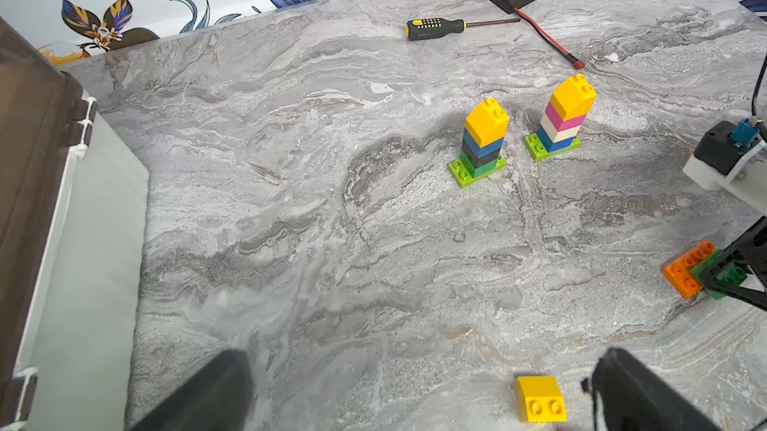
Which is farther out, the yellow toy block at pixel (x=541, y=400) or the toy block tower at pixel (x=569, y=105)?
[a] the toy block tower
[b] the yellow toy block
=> a
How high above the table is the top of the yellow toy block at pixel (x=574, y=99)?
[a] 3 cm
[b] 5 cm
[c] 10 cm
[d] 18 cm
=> c
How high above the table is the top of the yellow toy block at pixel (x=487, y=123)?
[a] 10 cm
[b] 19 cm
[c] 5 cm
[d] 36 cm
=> a
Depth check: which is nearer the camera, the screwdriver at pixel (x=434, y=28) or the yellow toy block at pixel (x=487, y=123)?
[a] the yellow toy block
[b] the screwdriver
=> a
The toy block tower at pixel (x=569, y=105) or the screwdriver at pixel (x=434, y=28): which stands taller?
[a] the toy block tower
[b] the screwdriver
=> a
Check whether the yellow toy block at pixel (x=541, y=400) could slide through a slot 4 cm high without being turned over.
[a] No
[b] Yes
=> b
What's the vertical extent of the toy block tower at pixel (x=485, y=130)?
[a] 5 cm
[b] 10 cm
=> b
